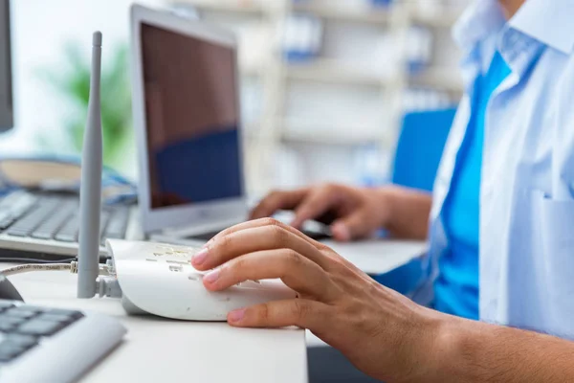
(1) how wide the router antenna at pixel column 91, row 185 is?
Solution: 1.3 cm
(2) Check which of the blue undershirt at pixel column 467, row 207 and the router antenna at pixel column 91, row 185 is farther from the camera.
Solution: the blue undershirt
(3) How far from the router antenna at pixel column 91, row 185 is the blue undershirt at pixel column 467, row 207?
Solution: 53.1 cm
(4) How long is the router antenna at pixel column 91, row 185, as best you can tell?
Solution: 17.8 cm
